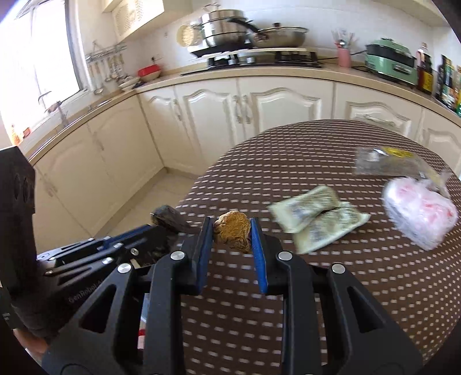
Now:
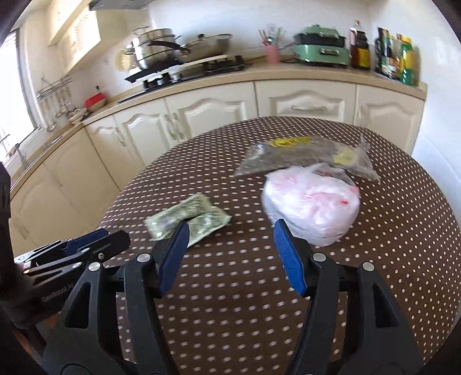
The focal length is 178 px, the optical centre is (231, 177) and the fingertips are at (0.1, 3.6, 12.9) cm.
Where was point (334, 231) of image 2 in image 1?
[439, 237]
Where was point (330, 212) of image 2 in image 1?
[443, 221]
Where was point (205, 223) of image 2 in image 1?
[342, 218]
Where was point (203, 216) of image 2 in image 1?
[339, 211]
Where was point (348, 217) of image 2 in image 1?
[449, 228]
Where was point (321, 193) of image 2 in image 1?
[437, 204]
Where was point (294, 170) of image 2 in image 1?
[411, 180]
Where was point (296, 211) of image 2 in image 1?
[419, 217]
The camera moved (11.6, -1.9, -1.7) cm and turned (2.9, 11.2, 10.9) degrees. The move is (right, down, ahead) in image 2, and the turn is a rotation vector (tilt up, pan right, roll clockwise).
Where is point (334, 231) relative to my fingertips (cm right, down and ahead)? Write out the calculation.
In image 1: (439, 237)
Lens distortion: too large to triangulate
Estimated depth ≈ 12.5 cm
Right of the camera ≈ 8.5 cm
Down from the camera ≈ 4.5 cm
Offset = (right, down, depth) − fingertips = (8.5, 4.5, 12.5) − (0.1, 3.6, 12.9) = (8.4, 0.9, -0.4) cm
Between the fingers? no
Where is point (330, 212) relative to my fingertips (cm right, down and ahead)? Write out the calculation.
In image 1: (443, 221)
Lens distortion: too large to triangulate
Estimated depth ≈ 12.6 cm
Right of the camera ≈ 8.0 cm
Down from the camera ≈ 2.9 cm
Offset = (right, down, depth) − fingertips = (8.0, 2.9, 12.6) − (0.1, 3.6, 12.9) = (7.9, -0.7, -0.3) cm
Between the fingers? no
